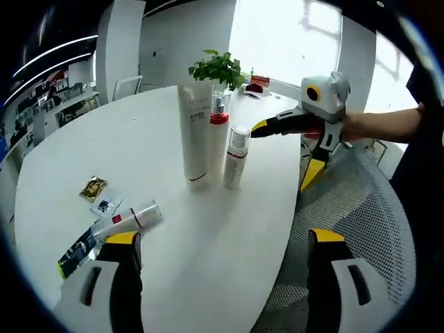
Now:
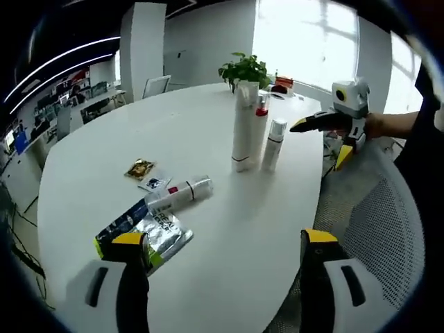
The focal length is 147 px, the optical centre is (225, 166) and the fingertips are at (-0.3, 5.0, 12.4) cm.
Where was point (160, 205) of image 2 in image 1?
[105, 235]
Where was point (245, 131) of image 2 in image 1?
[198, 145]
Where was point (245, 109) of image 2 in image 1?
[194, 117]
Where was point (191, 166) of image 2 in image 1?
[143, 185]
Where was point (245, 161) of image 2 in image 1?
[201, 179]
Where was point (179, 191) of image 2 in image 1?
[123, 221]
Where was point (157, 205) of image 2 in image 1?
[101, 235]
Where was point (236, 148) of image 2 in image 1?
[189, 165]
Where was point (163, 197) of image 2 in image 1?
[107, 227]
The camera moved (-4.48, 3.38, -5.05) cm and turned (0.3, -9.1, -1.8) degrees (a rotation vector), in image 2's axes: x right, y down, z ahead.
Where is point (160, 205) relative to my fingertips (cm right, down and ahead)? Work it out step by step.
Same point in image 1: (105, 235)
Lens distortion: too large to triangulate
Depth ≈ 21.4 cm
Right of the camera ≈ -10.4 cm
Down from the camera ≈ 6.3 cm
Offset = (right, down, depth) − fingertips = (-10.4, 6.3, 21.4) − (-0.3, 5.0, 12.4) = (-10.1, 1.3, 9.0) cm
Between the fingers? no
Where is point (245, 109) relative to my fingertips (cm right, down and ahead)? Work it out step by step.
Same point in image 1: (194, 117)
Lens distortion: too large to triangulate
Depth ≈ 23.7 cm
Right of the camera ≈ 3.5 cm
Down from the camera ≈ -9.7 cm
Offset = (right, down, depth) − fingertips = (3.5, -9.7, 23.7) − (-0.3, 5.0, 12.4) = (3.8, -14.7, 11.3) cm
Between the fingers? no
